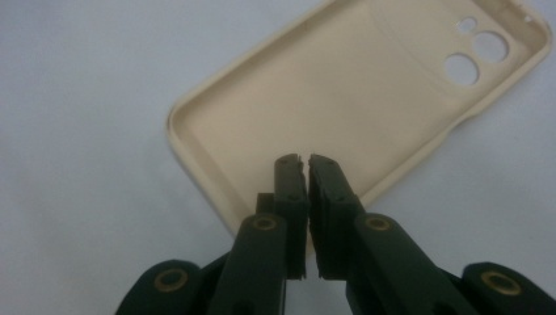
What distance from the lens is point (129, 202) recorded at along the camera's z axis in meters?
0.122

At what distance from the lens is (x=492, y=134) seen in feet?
0.431

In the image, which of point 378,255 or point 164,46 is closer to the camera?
point 378,255

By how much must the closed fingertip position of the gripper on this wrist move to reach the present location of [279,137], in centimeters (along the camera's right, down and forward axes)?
(-0.8, -1.6, 1.7)

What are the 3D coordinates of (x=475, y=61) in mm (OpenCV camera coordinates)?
(97, -47, 139)

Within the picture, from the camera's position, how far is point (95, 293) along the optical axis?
0.374 ft

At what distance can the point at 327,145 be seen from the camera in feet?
0.423

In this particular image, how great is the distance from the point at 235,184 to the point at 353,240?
0.067 meters

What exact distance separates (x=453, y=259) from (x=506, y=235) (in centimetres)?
2.6

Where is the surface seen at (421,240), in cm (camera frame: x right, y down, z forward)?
(6.1, 3.6, 12.0)

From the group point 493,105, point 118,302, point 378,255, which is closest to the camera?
point 378,255

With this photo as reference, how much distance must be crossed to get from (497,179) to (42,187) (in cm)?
20.0

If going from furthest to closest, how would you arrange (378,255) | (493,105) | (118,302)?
(493,105) → (118,302) → (378,255)

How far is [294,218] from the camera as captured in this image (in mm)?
73

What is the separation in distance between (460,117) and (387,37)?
0.172ft

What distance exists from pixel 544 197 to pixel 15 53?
0.253 meters

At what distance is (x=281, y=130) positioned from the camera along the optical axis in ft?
0.426

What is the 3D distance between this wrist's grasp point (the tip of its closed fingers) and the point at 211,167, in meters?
0.040

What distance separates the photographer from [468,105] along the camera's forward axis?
0.134 metres

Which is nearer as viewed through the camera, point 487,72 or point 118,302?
point 118,302

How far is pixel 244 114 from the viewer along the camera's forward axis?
0.430ft

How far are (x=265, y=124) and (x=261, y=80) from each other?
22 mm

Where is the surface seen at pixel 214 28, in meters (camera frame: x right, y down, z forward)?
(-0.031, -0.064, 0.141)

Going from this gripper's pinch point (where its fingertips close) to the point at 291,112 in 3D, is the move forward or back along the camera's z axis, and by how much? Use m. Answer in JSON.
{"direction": "forward", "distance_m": 0.019}

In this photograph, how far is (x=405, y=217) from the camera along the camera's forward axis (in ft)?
0.402

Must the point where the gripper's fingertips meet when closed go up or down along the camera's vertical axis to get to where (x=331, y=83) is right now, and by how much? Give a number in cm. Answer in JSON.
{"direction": "up", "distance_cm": 4.2}
